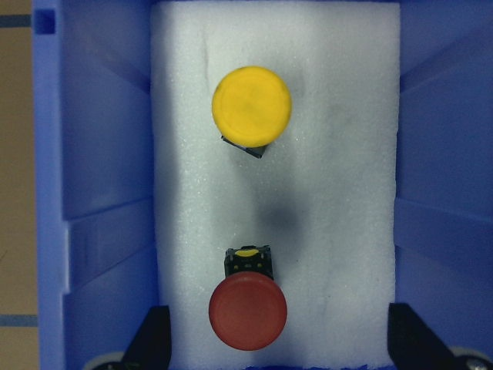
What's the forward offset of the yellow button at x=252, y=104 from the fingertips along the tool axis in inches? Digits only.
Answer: 0.8
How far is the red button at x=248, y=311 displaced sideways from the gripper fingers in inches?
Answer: 0.5 to the left
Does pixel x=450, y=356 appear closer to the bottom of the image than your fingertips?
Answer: yes
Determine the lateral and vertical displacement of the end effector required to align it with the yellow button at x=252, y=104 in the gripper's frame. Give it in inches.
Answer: 0.4 to the left; 3.7 up
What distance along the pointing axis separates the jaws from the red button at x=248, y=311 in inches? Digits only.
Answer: 0.5
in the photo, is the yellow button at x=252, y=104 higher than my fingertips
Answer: yes
